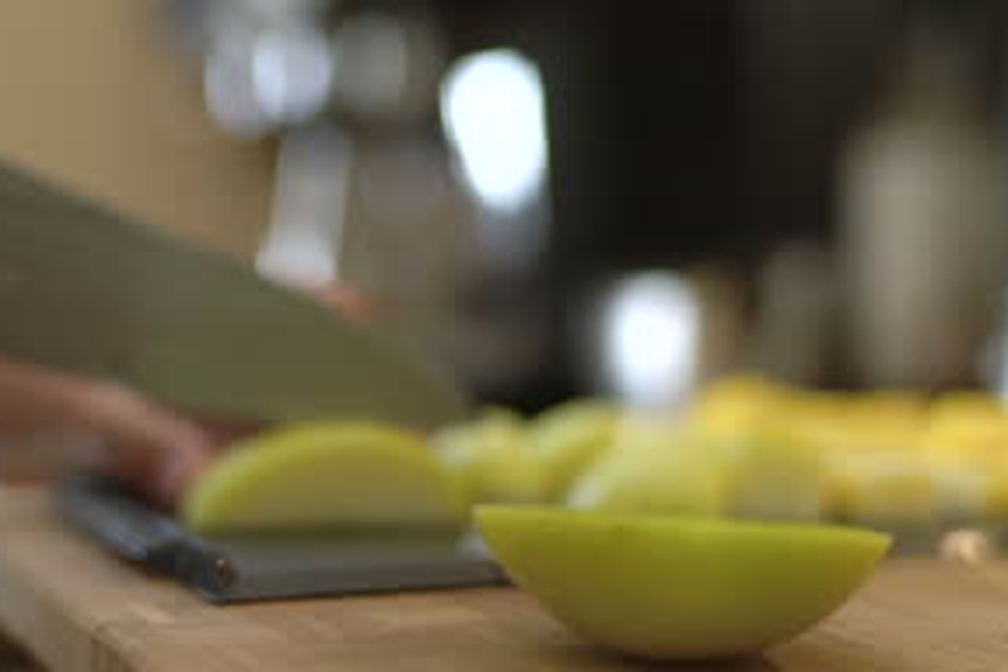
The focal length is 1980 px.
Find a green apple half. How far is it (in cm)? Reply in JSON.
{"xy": [680, 575], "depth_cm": 33.6}
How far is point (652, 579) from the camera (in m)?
0.337
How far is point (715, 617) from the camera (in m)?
0.338
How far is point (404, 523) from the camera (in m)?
0.480
